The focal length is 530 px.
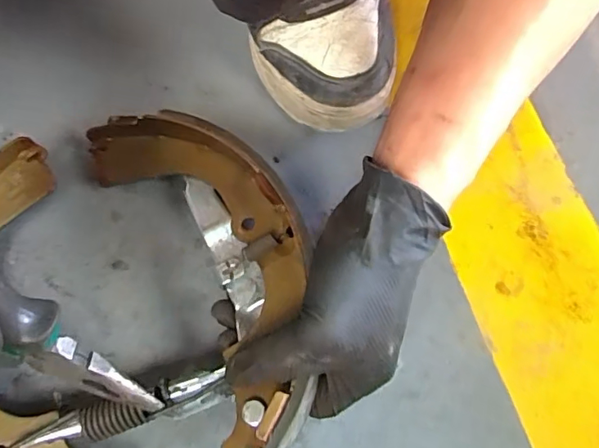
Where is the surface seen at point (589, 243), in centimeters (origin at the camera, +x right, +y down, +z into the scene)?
(19.9, 1.3, 36.6)

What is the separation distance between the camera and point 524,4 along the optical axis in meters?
0.26

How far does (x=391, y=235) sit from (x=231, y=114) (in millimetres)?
202

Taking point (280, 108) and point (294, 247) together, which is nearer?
point (294, 247)

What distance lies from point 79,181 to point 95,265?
0.07 metres

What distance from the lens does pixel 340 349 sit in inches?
10.12

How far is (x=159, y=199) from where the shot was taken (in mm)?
387

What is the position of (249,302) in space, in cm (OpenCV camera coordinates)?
(-3.1, 4.9, 32.8)

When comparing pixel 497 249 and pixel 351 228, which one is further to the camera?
pixel 497 249

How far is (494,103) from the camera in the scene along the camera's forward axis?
274 millimetres

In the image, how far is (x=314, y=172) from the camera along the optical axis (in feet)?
1.27

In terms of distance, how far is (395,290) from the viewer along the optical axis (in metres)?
0.27

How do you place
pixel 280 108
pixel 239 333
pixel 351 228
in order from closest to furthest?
pixel 351 228, pixel 239 333, pixel 280 108

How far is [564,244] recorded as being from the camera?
367mm

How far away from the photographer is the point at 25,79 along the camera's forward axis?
43.7 cm

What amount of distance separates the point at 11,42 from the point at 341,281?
1.210 ft

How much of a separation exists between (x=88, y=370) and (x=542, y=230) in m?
0.30

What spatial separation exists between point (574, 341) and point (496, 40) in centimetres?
20.3

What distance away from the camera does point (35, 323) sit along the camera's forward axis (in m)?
0.23

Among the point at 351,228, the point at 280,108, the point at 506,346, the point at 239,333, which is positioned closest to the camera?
the point at 351,228

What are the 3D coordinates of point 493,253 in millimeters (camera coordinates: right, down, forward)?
(134, 21, 368)

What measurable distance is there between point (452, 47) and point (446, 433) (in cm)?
22.8

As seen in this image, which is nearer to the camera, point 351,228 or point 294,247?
point 351,228
